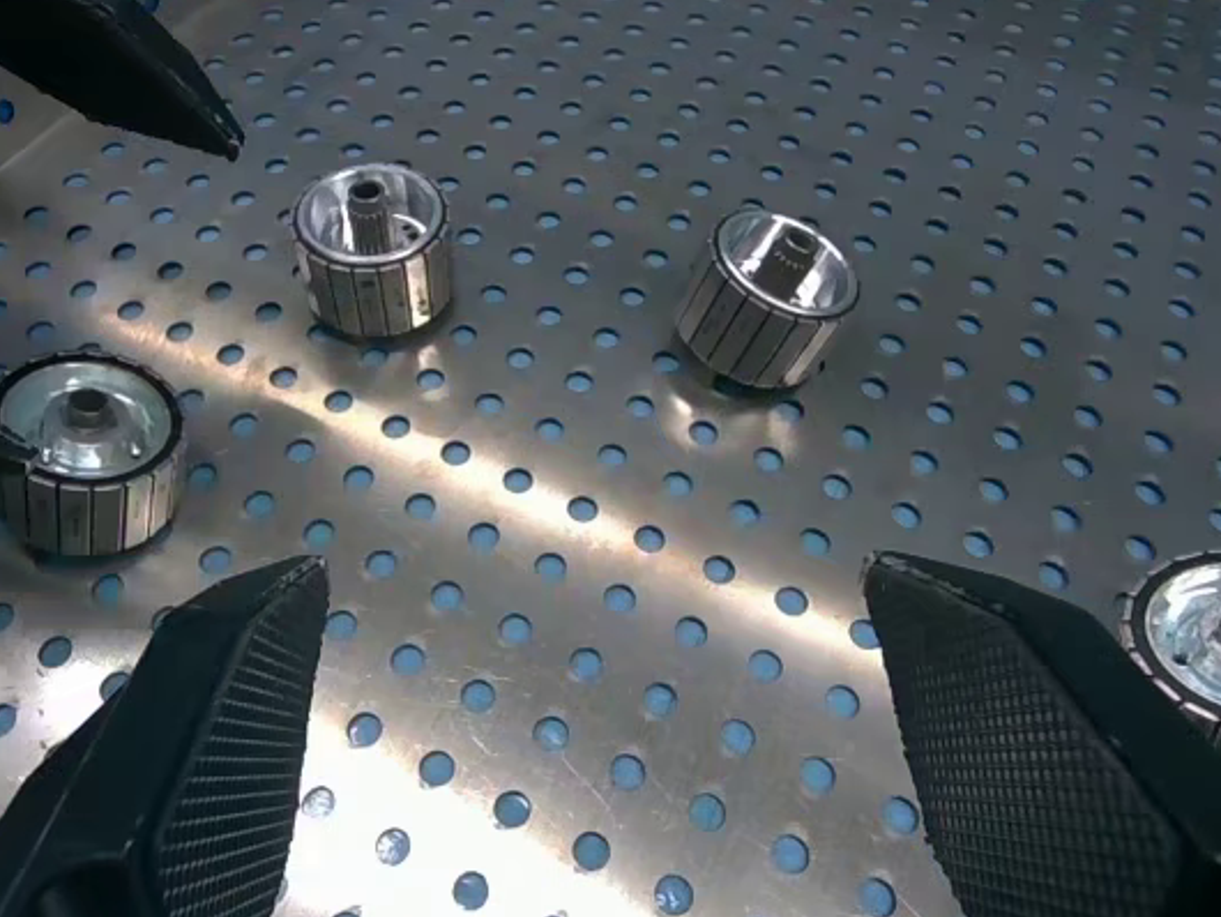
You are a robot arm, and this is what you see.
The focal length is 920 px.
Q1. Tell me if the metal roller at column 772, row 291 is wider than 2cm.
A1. yes

